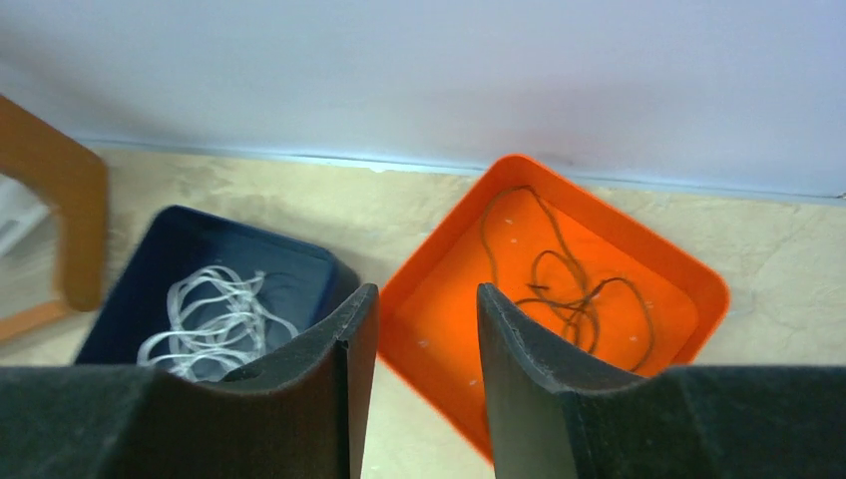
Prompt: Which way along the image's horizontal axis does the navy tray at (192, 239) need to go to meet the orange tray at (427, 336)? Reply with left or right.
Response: Right

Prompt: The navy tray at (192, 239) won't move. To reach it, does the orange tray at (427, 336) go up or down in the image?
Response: Up

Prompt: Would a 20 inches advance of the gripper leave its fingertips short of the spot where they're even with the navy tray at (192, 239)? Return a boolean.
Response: False

